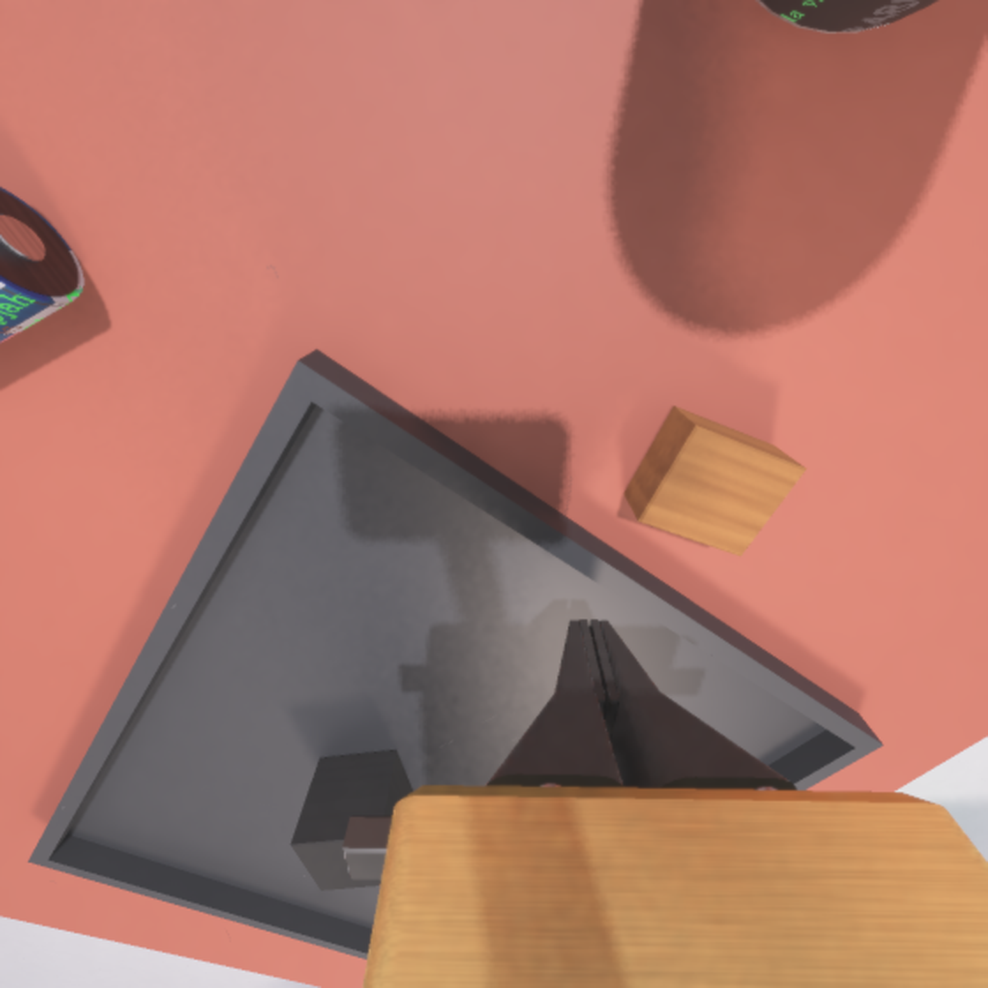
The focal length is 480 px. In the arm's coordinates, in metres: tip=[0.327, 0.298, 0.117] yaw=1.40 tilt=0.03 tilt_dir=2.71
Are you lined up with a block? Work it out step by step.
Block: at (710, 482)
Spot straight below the gripper: (574, 589)
Gap right in the picture ≈ 0.028 m
Gap up in the picture ≈ 0.045 m
Picture right, in the arm's axes = (cos(yaw), sin(yaw)) = (cos(1.40), sin(1.40)) = (0.170, 0.985)
Picture up, in the arm's axes = (-sin(yaw), cos(yaw)) = (-0.985, 0.170)
Move = gap right × picture right + gap up × picture up = 0.028 × (0.170, 0.985) + 0.045 × (-0.985, 0.170) = (-0.040, 0.035) m
New position = tip + move = (0.327, 0.298) + (-0.040, 0.035) = (0.287, 0.333) m
Distance to move = √((-0.040)² + 0.035²) = 0.053 m
Lined up (within 0.02 m)? 0.053 ≥ 0.02, so no
